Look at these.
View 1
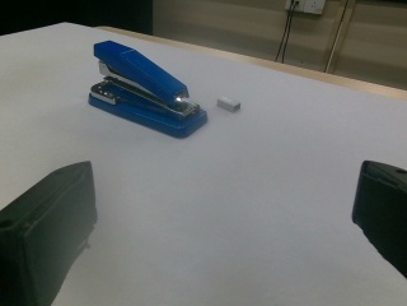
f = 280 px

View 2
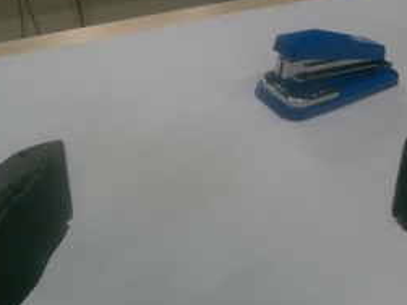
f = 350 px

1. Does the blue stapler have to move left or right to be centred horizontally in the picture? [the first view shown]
right
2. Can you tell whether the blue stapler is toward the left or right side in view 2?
right
